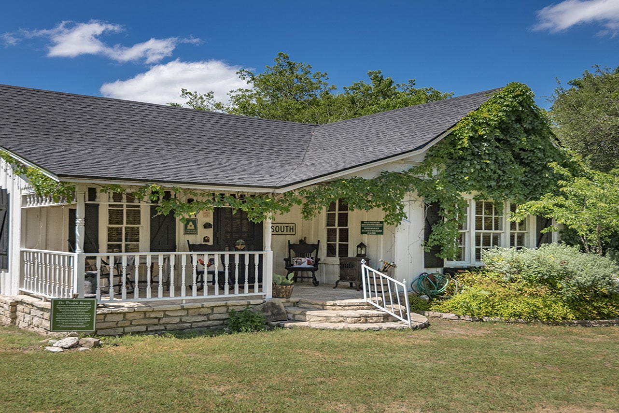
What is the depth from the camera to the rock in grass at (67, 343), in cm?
790.6
